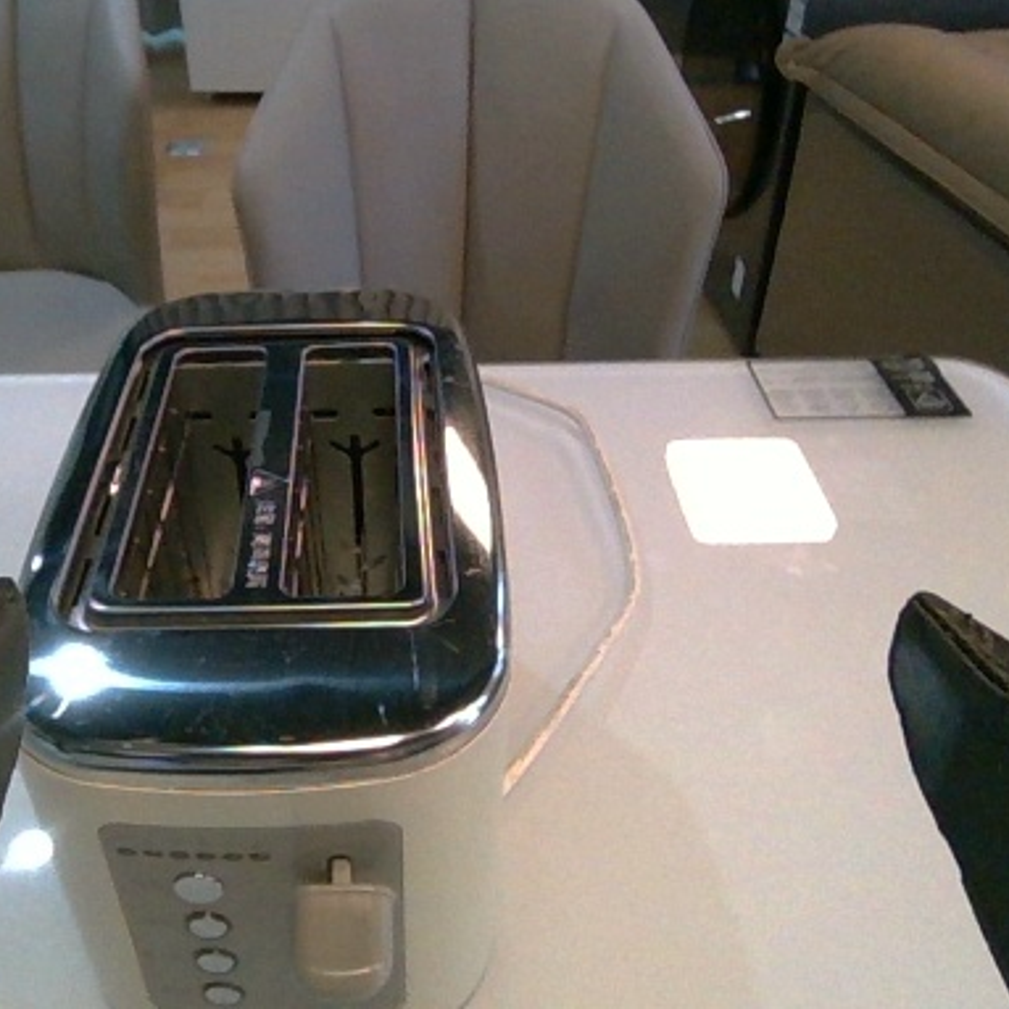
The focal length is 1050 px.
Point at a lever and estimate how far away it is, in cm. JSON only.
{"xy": [341, 918], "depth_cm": 29.0}
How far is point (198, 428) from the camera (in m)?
0.446
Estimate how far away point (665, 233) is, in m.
1.058
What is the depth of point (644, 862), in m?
0.449
